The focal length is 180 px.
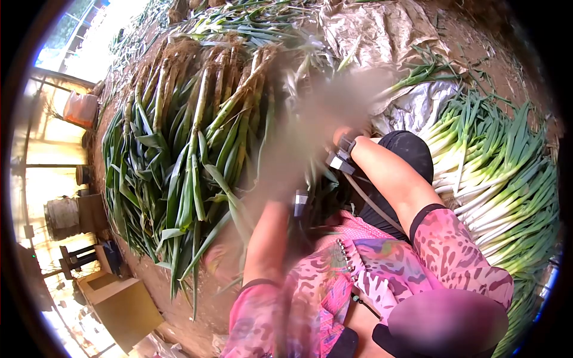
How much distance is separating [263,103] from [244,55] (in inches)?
11.89

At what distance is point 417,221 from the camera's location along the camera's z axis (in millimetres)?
221

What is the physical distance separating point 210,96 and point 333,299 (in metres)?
0.70

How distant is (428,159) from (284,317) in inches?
16.57

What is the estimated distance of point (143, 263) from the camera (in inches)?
49.06

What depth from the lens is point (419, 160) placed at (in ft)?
1.04

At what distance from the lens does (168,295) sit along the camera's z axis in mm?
1185

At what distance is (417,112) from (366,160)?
30.73 inches

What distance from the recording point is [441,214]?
193mm

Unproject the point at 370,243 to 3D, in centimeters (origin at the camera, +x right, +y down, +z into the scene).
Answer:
(14.3, 11.3, 29.6)

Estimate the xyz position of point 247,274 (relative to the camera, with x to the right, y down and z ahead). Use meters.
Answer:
(-0.083, 0.182, 0.319)

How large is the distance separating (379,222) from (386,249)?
174 millimetres

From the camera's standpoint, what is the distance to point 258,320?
0.20 meters

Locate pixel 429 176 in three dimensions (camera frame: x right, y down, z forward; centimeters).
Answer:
(31.0, -0.9, 32.5)

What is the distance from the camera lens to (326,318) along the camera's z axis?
16.4cm

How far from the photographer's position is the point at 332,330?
5.92 inches

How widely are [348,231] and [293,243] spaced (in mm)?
147

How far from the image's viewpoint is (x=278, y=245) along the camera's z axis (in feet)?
1.20
